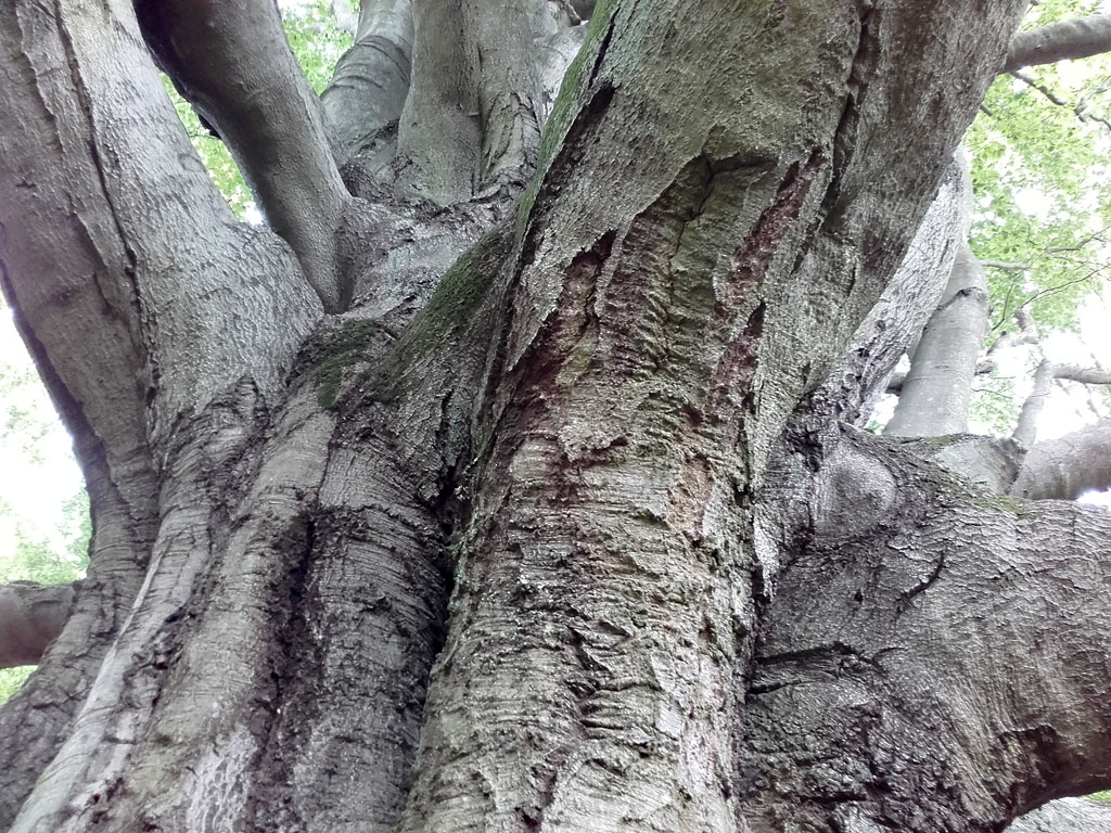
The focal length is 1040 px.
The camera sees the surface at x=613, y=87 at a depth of 163.8 centimeters.
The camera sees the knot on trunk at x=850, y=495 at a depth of 190.2 centimeters.
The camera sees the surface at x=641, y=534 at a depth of 152.6 centimeters.
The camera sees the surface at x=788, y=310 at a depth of 161.8 centimeters.
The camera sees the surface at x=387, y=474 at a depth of 185.5 centimeters.
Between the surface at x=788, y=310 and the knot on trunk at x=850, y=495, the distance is 45.4 centimeters.
